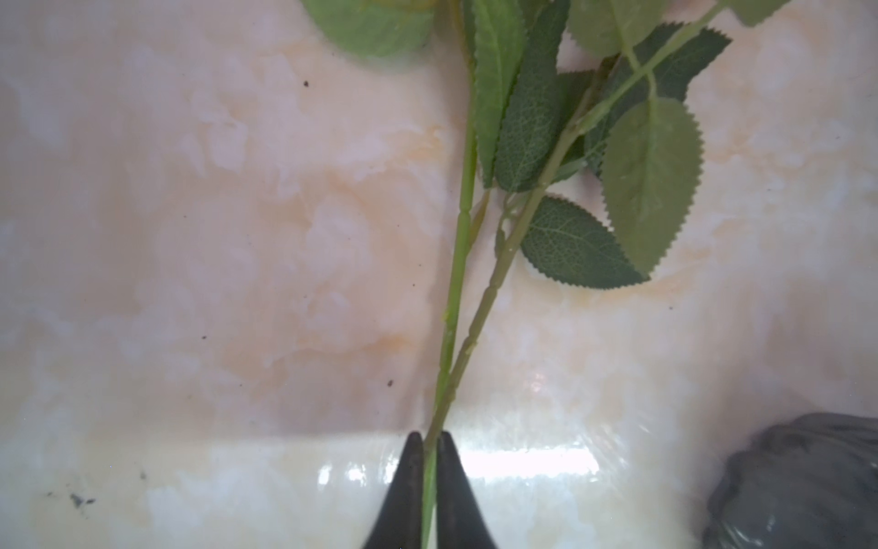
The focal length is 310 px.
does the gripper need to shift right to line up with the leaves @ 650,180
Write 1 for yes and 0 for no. 1
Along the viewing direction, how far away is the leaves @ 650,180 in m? 0.09 m
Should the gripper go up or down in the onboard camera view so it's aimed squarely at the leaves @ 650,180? up
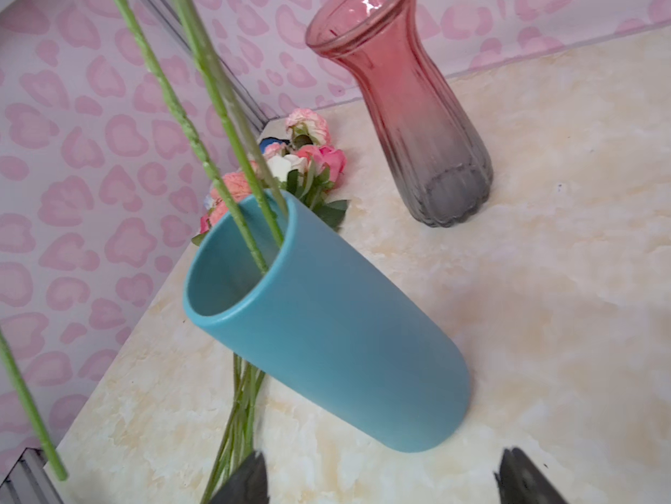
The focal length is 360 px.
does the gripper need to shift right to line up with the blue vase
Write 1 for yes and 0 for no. 0
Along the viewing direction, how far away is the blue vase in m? 0.17 m
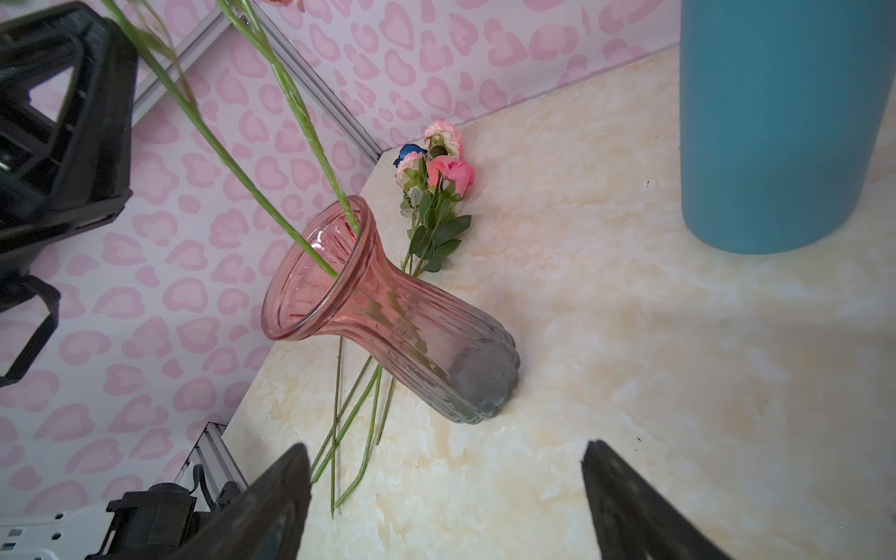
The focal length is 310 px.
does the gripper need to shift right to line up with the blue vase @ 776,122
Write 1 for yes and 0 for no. 1
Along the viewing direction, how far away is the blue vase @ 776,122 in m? 0.17 m
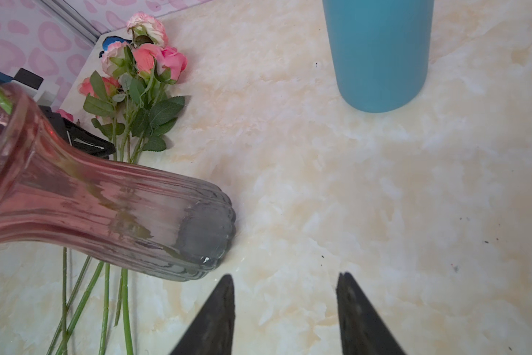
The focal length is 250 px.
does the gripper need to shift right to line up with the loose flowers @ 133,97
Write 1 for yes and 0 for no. 0
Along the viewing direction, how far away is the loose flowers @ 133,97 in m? 0.42 m
